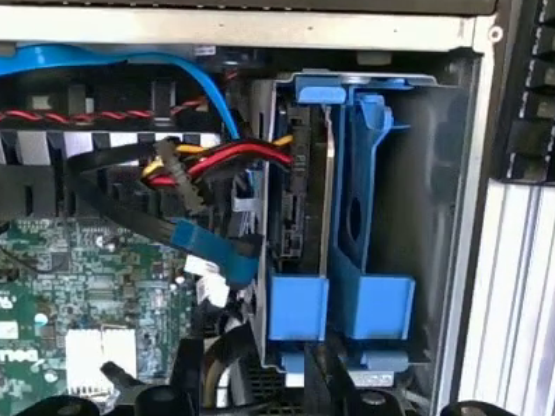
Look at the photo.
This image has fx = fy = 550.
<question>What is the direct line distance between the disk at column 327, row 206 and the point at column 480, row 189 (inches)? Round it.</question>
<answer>approximately 2in</answer>
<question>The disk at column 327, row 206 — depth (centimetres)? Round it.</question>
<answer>approximately 21cm</answer>
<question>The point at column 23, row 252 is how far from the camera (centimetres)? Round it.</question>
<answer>approximately 32cm</answer>
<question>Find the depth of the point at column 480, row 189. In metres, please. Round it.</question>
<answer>approximately 0.20m</answer>
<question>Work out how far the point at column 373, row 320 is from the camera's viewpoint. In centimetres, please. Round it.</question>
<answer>approximately 22cm</answer>
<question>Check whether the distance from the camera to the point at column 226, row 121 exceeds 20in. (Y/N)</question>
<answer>N</answer>
